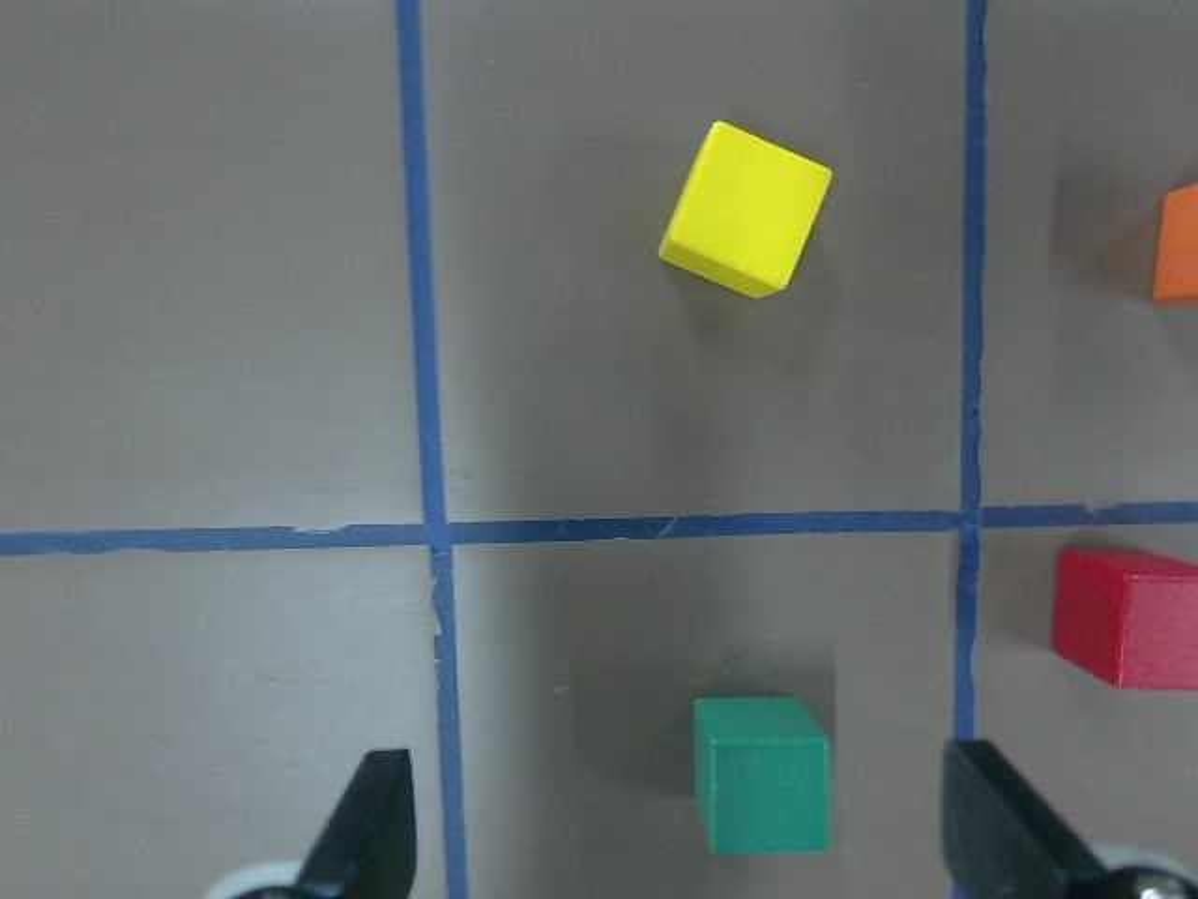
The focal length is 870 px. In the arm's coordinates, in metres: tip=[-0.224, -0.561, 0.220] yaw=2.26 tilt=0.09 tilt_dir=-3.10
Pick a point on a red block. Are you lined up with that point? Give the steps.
Red block: pixel (1125, 617)
Going straight down, the gripper lands at: (609, 559)
Error right in the picture: about 0.208 m
Error up in the picture: about -0.021 m
Picture right, in the arm's axes = (cos(yaw), sin(yaw)) = (cos(2.26), sin(2.26)) = (-0.636, 0.772)
Picture up, in the arm's axes = (-sin(yaw), cos(yaw)) = (-0.772, -0.636)
Move = error right * picture right + error up * picture up = 0.208 * (-0.636, 0.772) + (-0.021) * (-0.772, -0.636) = (-0.116, 0.174) m
Goal = tip + move = (-0.224, -0.561) + (-0.116, 0.174) = (-0.340, -0.387) m
Length of the move = sqrt((-0.116)^2 + 0.174^2) = 0.209 m
Lined up (within 0.02 m)? 0.209 >= 0.02, so no
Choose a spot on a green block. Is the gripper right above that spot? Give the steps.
Green block: pixel (762, 753)
Going straight down, the gripper lands at: (609, 559)
Error right in the picture: about 0.058 m
Error up in the picture: about -0.073 m
Picture right, in the arm's axes = (cos(yaw), sin(yaw)) = (cos(2.26), sin(2.26)) = (-0.636, 0.772)
Picture up, in the arm's axes = (-sin(yaw), cos(yaw)) = (-0.772, -0.636)
Move = error right * picture right + error up * picture up = 0.058 * (-0.636, 0.772) + (-0.073) * (-0.772, -0.636) = (0.019, 0.091) m
Goal = tip + move = (-0.224, -0.561) + (0.019, 0.091) = (-0.205, -0.470) m
Length of the move = sqrt(0.019^2 + 0.091^2) = 0.093 m
Lined up (within 0.02 m)? 0.093 >= 0.02, so no
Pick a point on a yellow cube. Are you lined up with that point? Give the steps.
Yellow cube: pixel (742, 220)
Going straight down, the gripper lands at: (609, 559)
Error right in the picture: about 0.051 m
Error up in the picture: about 0.138 m
Picture right, in the arm's axes = (cos(yaw), sin(yaw)) = (cos(2.26), sin(2.26)) = (-0.636, 0.772)
Picture up, in the arm's axes = (-sin(yaw), cos(yaw)) = (-0.772, -0.636)
Move = error right * picture right + error up * picture up = 0.051 * (-0.636, 0.772) + 0.138 * (-0.772, -0.636) = (-0.139, -0.048) m
Goal = tip + move = (-0.224, -0.561) + (-0.139, -0.048) = (-0.363, -0.609) m
Length of the move = sqrt((-0.139)^2 + (-0.048)^2) = 0.147 m
Lined up (within 0.02 m)? 0.147 >= 0.02, so no
